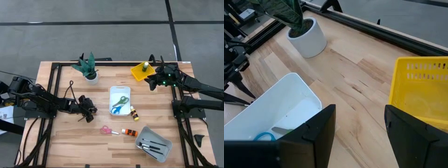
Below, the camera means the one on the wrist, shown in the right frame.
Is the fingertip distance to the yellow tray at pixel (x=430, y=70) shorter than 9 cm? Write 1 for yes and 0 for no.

0

